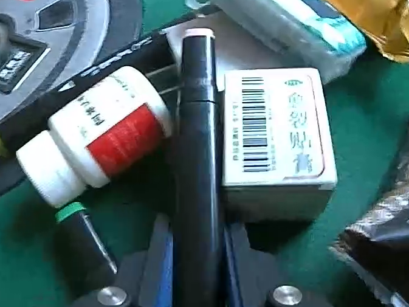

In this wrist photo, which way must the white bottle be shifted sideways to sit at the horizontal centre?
right
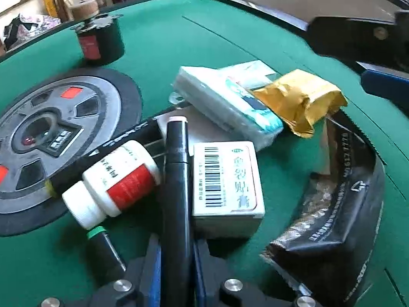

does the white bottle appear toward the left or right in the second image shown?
left
